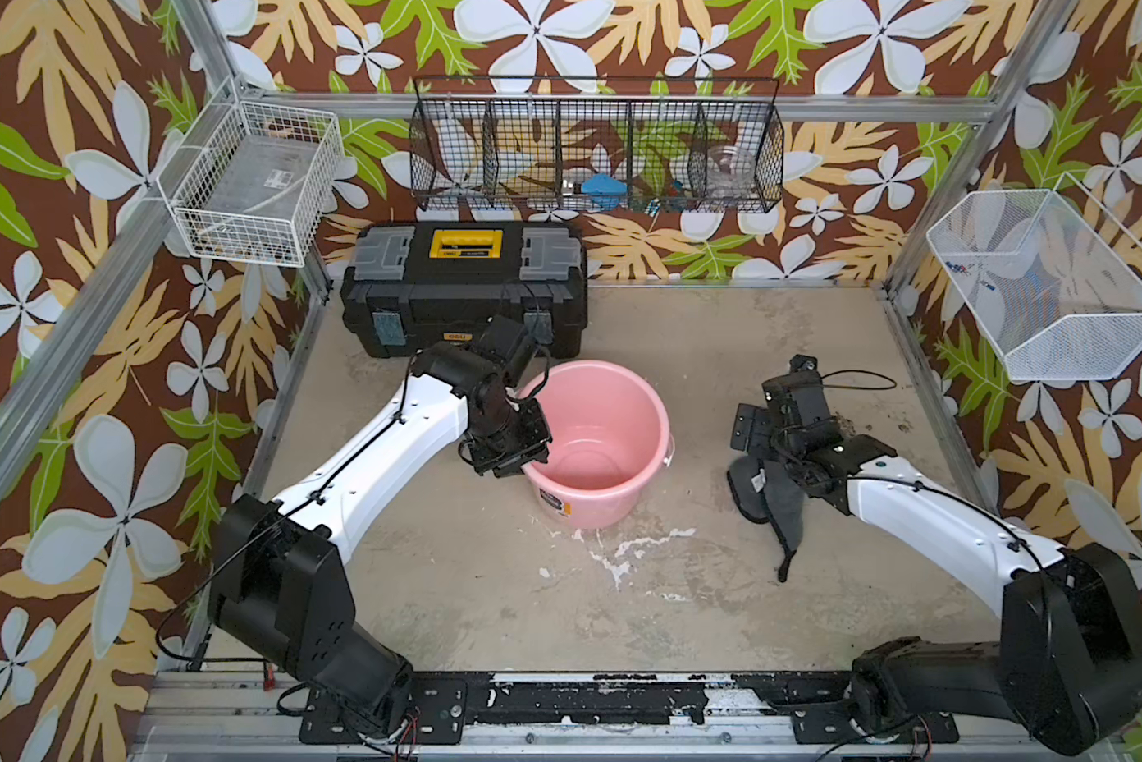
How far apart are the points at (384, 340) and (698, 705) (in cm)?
72.6
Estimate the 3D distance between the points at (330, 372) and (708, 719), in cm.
83.1
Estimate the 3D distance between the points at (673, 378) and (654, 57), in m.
0.530
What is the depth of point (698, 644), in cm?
81.1
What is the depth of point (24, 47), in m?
0.592
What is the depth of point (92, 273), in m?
0.670
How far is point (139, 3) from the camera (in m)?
0.754
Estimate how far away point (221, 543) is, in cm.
44.2
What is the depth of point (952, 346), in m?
1.097
